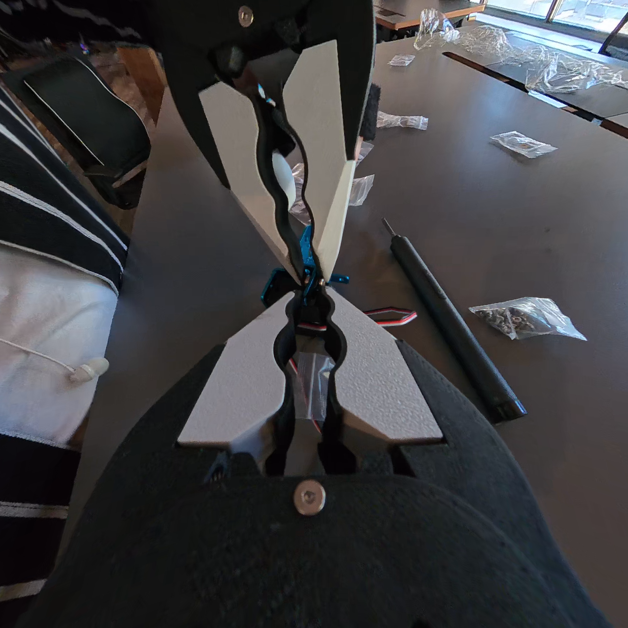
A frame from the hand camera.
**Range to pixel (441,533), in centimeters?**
Its depth is about 4.5 cm.

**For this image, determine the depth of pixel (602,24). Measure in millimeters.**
Estimated at 2571 mm.

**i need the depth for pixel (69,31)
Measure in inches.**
Pixel (69,31) sits about 8.4 in away.

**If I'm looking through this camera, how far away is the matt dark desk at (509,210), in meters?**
Its depth is about 0.258 m.

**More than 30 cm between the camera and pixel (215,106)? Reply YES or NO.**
NO.

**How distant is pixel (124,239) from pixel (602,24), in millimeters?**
Estimated: 4678 mm.

